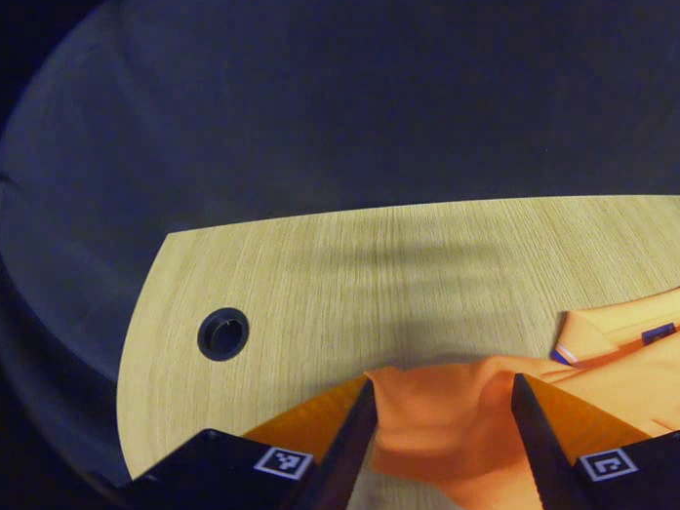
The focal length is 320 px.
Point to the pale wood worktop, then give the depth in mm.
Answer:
[406,277], 269 mm

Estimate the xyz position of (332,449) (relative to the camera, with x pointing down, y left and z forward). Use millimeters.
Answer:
(71, 9, 85)

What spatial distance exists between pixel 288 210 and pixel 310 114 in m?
0.133

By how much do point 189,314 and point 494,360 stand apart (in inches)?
11.58

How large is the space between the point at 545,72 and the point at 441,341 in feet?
0.836

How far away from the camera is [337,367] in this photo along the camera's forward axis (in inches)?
8.92

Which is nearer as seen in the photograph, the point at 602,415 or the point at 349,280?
the point at 602,415

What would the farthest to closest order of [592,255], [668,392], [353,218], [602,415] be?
[353,218]
[592,255]
[668,392]
[602,415]

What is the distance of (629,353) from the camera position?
0.150 meters

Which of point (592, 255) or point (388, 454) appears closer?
point (388, 454)

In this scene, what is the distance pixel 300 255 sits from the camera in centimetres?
31.9

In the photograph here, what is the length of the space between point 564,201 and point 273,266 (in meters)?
0.331

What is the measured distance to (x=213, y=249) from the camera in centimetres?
36.3

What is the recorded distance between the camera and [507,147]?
9.18 inches

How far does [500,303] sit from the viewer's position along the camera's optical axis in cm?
22.5

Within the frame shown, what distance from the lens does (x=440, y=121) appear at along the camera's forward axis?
221 millimetres

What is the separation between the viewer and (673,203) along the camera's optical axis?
227mm

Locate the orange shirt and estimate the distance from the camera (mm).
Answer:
(679, 379), 110 mm

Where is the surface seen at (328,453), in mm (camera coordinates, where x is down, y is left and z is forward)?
(71, 10, 82)
